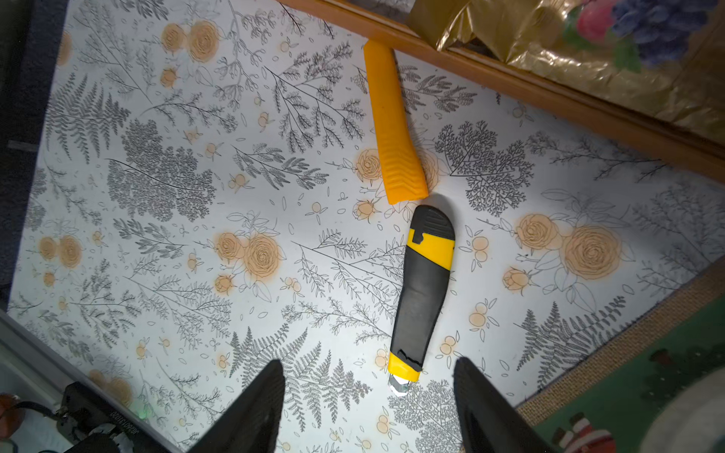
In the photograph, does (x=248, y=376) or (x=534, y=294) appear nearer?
(x=534, y=294)

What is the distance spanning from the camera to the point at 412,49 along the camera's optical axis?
203mm

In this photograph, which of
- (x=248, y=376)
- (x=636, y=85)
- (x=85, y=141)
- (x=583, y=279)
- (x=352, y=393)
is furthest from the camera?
(x=85, y=141)

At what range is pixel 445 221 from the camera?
0.201 meters

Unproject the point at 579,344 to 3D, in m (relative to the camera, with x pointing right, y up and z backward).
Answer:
(0.167, -0.085, -0.198)

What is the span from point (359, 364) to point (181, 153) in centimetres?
27.9

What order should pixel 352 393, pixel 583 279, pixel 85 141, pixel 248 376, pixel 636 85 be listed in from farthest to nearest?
pixel 85 141 > pixel 248 376 > pixel 352 393 > pixel 583 279 > pixel 636 85

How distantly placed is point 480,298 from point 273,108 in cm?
25.1

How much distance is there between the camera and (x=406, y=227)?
22.5 cm

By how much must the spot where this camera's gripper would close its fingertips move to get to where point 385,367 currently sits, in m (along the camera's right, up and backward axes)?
(0.017, -0.070, -0.140)

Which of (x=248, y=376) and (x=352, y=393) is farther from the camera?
(x=248, y=376)

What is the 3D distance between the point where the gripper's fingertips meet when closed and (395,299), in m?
0.137

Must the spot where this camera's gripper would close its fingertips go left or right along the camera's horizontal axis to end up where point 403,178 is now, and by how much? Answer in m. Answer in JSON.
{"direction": "right", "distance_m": 0.030}

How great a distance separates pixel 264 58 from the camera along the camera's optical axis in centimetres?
24.8

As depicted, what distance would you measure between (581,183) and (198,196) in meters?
0.354

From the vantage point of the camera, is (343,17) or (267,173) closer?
(343,17)

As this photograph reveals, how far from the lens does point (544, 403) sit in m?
0.200

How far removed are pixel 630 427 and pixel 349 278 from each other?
216 mm

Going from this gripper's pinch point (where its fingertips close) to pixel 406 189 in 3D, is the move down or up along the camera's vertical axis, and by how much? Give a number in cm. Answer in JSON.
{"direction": "up", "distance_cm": 8.0}

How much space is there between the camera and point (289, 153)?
0.809ft

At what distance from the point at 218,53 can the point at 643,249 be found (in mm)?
406

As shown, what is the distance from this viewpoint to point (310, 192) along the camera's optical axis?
24.4 centimetres

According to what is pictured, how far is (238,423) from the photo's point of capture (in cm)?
6.7

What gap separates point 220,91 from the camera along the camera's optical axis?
0.857ft

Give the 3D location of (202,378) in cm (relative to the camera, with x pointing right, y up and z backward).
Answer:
(-18.6, -15.9, -28.7)

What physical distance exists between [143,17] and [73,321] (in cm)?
36.0

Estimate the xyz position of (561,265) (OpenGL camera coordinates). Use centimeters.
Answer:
(15.3, -2.7, -19.8)
